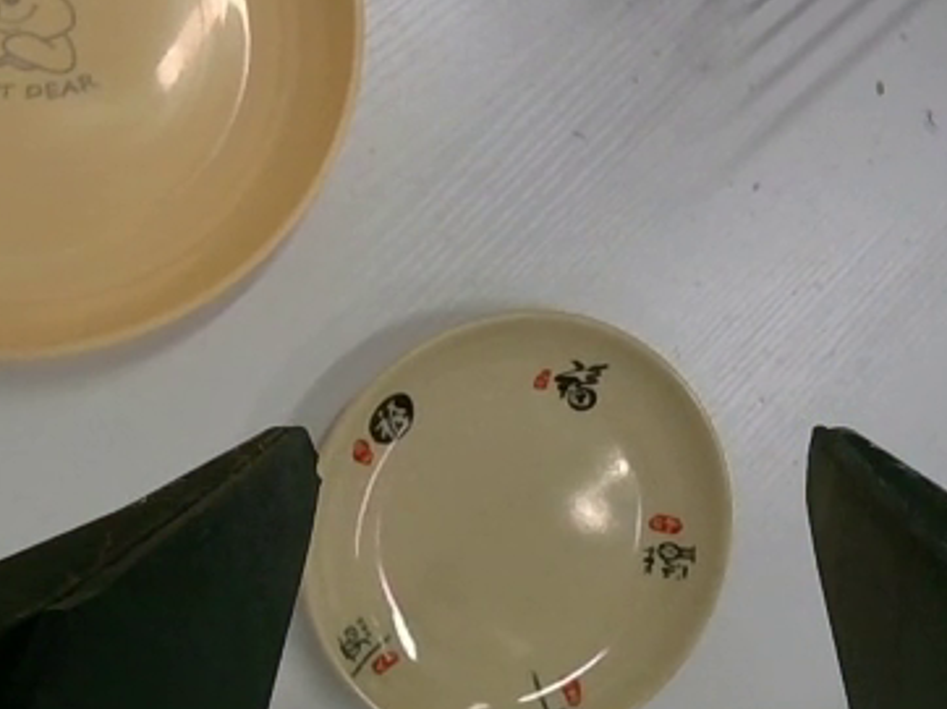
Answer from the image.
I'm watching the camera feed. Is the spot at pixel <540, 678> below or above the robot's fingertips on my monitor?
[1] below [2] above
1
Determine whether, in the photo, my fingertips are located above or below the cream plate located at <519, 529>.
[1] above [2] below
1
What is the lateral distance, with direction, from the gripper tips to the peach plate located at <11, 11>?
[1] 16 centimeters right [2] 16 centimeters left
2
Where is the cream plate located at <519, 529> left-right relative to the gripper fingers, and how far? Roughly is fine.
2 centimeters left
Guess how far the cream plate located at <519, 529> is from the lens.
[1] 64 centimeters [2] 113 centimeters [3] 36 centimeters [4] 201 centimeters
3
